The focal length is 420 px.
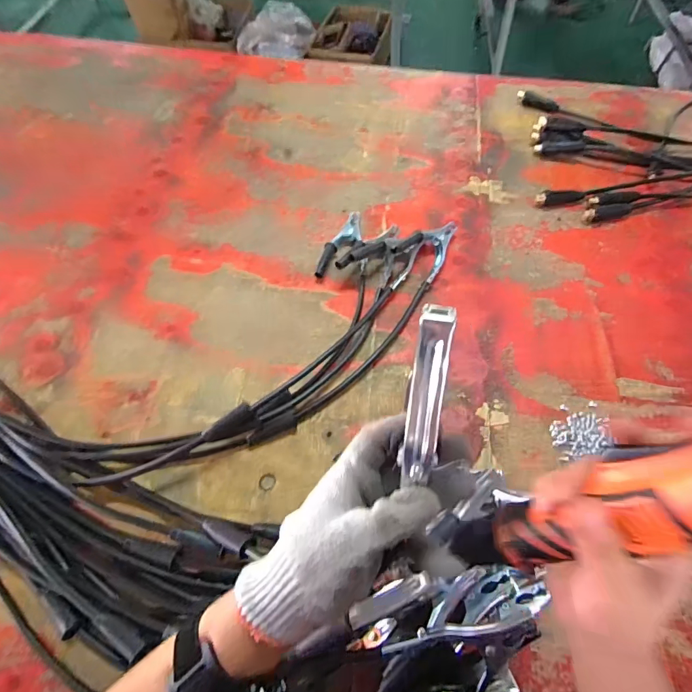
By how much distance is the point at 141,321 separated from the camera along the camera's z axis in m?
0.676

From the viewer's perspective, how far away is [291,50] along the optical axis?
7.428 feet

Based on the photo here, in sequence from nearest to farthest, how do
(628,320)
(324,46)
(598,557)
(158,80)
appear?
(598,557)
(628,320)
(158,80)
(324,46)

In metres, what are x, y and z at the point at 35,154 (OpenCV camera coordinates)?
(-0.598, -0.374, 0.904)

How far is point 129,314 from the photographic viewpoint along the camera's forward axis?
0.686 meters

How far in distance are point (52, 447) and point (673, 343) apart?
86.7 centimetres

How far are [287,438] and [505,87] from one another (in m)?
0.933

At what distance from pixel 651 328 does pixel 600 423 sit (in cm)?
20.5

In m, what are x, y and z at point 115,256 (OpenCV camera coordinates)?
(-0.368, -0.145, 0.739)

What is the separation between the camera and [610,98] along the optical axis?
36.65 inches

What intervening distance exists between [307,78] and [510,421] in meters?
0.894

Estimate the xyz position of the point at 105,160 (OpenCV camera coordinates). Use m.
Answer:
(-0.457, -0.359, 0.881)

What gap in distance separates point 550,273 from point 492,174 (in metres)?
0.268

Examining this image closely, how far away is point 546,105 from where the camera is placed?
2.968ft

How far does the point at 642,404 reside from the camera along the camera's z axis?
0.546 meters

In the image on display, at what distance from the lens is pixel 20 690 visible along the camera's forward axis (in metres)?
0.457

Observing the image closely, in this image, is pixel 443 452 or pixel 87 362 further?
pixel 87 362

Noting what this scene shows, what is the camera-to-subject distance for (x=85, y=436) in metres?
0.576

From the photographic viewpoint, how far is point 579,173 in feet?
2.638

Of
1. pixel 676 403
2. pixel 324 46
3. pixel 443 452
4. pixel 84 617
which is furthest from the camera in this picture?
pixel 324 46

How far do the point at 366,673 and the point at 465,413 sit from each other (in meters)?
0.309

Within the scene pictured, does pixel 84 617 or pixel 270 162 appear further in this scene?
pixel 270 162

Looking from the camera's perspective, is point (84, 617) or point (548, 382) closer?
point (84, 617)
